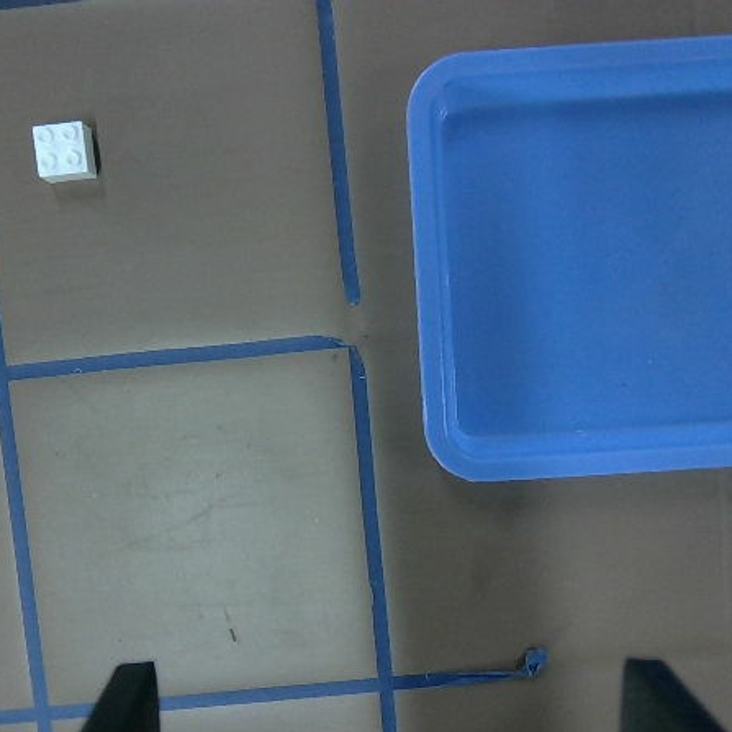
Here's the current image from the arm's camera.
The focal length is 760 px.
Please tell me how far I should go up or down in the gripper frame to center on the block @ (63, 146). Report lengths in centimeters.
18.1 centimeters up
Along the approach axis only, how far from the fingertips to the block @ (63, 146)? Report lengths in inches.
13.4 inches
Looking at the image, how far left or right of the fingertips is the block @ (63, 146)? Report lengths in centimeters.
18.5 centimeters left
